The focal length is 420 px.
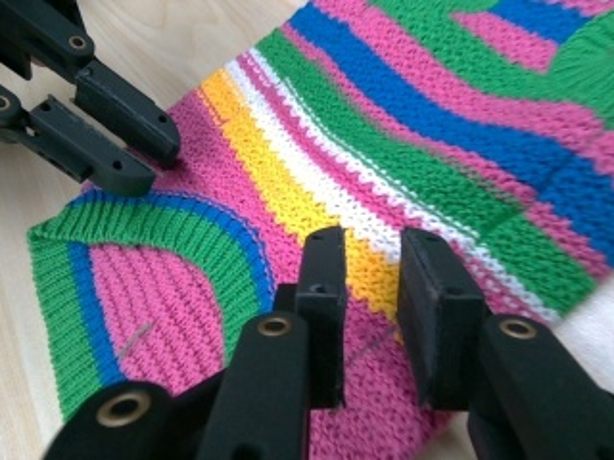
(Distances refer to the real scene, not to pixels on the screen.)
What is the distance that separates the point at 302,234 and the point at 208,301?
0.041 metres

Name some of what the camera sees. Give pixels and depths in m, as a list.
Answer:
- green ribbed hem (164,225): 0.161 m

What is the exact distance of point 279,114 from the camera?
16.4 cm

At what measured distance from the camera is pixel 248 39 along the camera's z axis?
20.7 centimetres

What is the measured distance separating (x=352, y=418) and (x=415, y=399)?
1.6cm

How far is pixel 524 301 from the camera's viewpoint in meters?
0.106

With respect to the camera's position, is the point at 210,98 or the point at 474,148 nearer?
the point at 474,148

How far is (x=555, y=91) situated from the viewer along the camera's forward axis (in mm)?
121

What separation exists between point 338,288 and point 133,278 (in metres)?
0.113

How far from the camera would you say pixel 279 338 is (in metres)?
0.065

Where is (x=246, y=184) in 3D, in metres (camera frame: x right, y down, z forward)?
(-0.022, -0.017, 0.155)

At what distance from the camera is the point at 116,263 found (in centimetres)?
16.8

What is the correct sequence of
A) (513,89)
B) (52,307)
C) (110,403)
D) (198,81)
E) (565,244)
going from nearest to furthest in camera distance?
1. (110,403)
2. (565,244)
3. (513,89)
4. (52,307)
5. (198,81)

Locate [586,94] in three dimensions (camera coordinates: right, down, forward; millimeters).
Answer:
(80, -39, 114)

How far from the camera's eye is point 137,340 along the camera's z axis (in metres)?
0.147

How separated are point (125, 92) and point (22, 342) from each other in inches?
4.20

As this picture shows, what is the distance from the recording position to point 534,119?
0.384ft

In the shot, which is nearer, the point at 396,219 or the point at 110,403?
the point at 110,403
